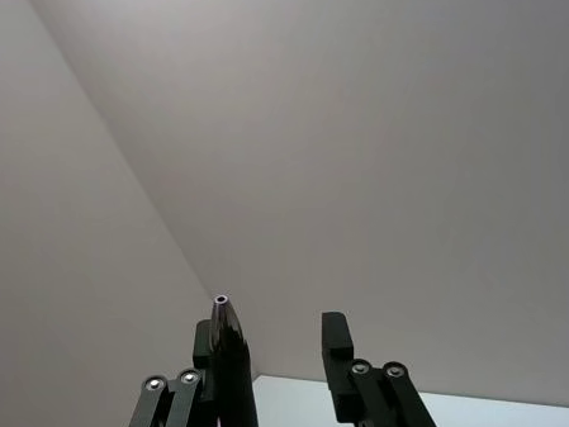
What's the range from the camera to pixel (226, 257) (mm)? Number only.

918

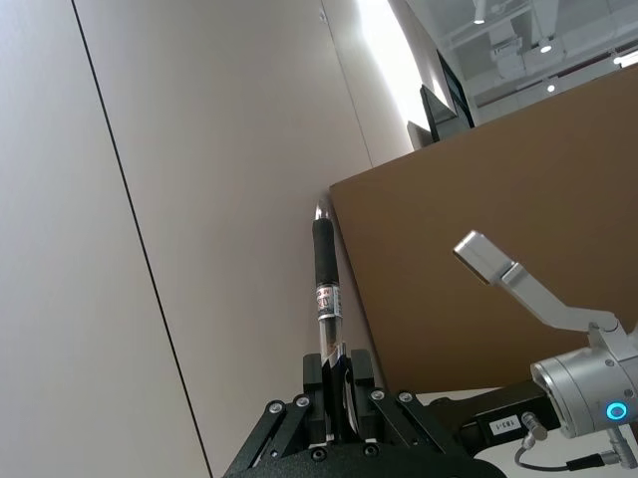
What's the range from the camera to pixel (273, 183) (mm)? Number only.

863

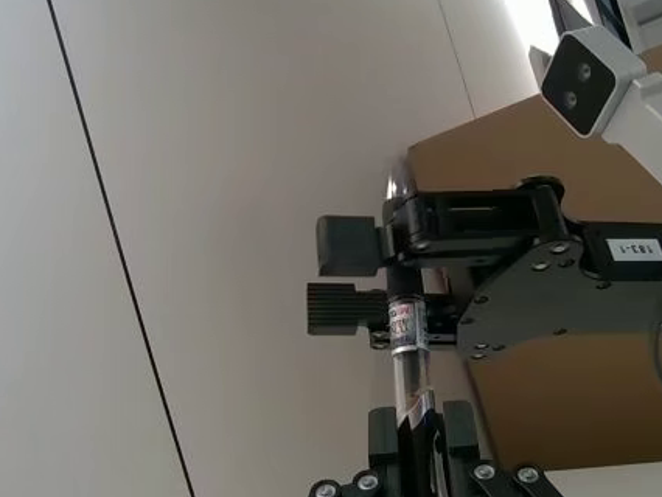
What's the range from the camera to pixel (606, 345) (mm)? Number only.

918

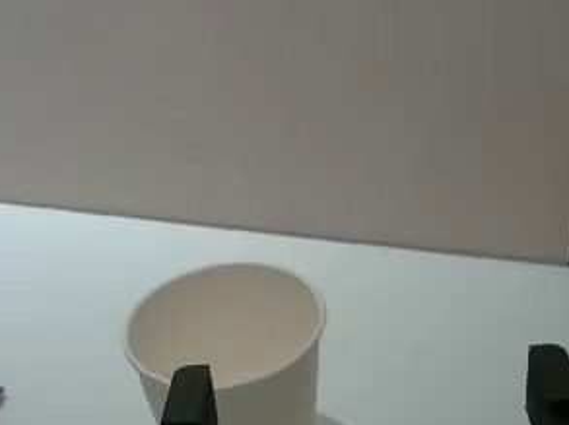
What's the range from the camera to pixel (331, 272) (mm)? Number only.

595

